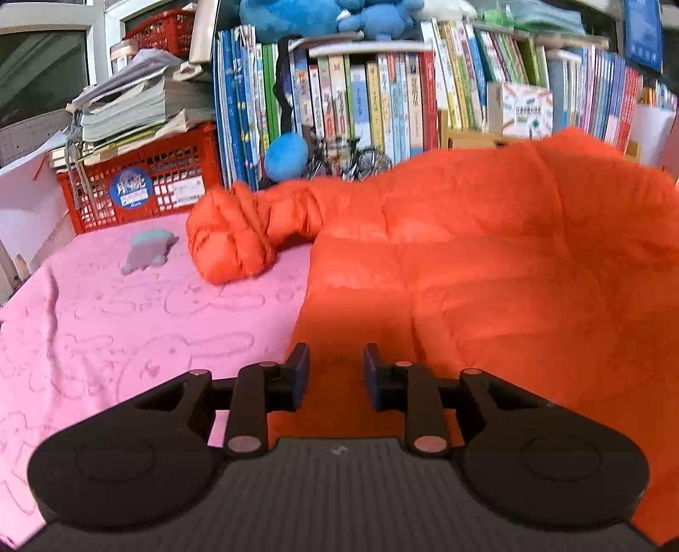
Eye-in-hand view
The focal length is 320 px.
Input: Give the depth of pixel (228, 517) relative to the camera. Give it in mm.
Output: 38 mm.
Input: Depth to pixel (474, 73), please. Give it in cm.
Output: 45 cm.
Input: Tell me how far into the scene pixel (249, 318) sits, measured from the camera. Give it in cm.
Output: 23 cm.
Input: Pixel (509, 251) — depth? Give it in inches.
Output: 9 in.
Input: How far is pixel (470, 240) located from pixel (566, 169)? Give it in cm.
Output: 14 cm.
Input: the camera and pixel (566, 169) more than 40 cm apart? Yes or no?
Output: No.
